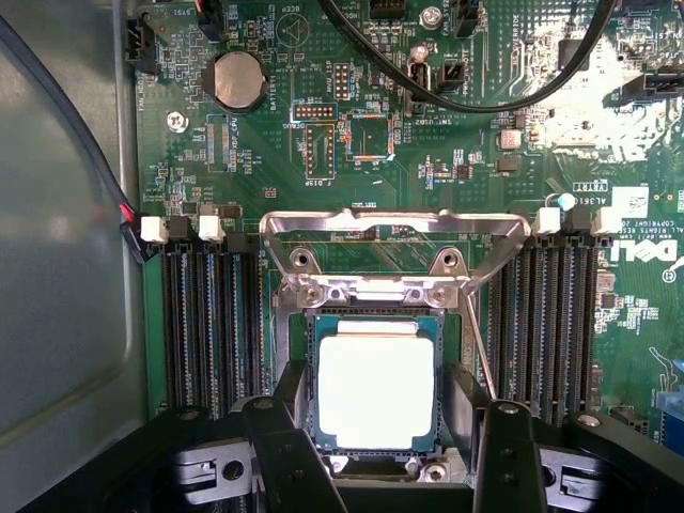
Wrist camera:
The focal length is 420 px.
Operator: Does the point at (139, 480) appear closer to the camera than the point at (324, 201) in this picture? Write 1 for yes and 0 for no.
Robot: 1
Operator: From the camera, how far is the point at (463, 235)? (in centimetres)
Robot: It's about 15.9cm away.
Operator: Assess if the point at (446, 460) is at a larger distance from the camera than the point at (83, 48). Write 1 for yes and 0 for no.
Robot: 1
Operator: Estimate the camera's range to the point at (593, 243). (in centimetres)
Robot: 14.5cm from the camera.
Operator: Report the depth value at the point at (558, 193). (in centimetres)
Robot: Close to 15.7cm.
